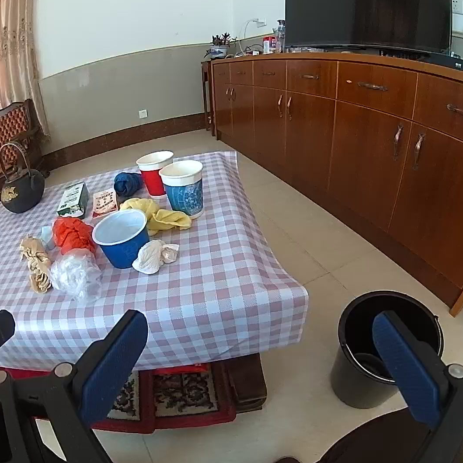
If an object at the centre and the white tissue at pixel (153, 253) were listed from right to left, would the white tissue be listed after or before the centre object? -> after
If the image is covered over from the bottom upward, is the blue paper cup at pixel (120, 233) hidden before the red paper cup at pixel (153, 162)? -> yes
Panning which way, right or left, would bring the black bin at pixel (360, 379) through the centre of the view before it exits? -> right
